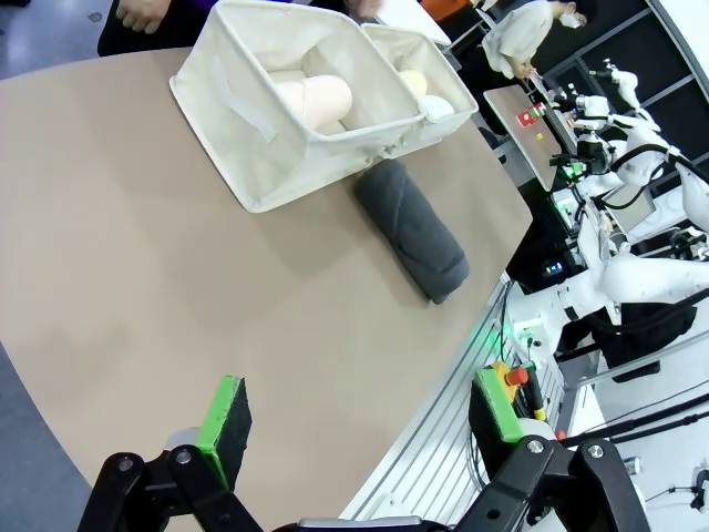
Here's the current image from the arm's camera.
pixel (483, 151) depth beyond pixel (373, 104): 44.7 cm
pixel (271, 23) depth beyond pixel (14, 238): 19.0 cm
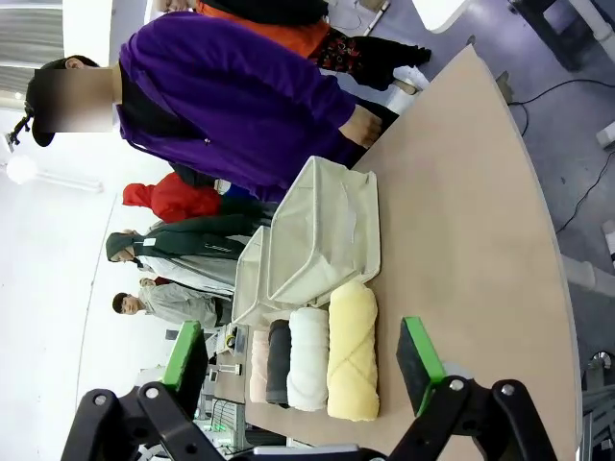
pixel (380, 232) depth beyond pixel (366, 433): 10.3 cm
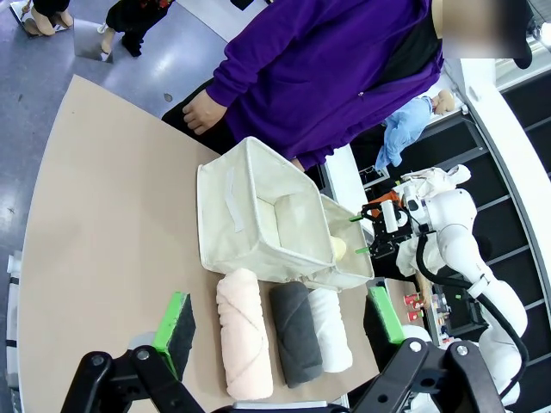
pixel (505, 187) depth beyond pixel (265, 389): 319.3 cm
